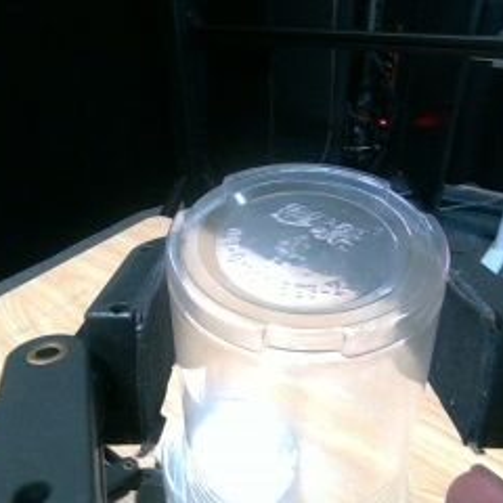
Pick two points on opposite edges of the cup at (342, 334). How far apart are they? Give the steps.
Physical span ≈ 4.7 cm
Opposite edges: (175, 331), (433, 337)
Apparent span = √((433 − 175)² + (337 − 331)²) = 258 px
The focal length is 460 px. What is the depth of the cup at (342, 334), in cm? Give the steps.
Distance = focal length × physical span / apparent span = 460 × 4.7 / 258 = 8.4 cm
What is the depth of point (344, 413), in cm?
7.9
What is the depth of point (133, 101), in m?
1.37
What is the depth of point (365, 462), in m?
0.09
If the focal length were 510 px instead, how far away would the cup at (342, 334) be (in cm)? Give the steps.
Distance = focal length × physical span / apparent span = 510 × 4.7 / 258 = 9.3 cm
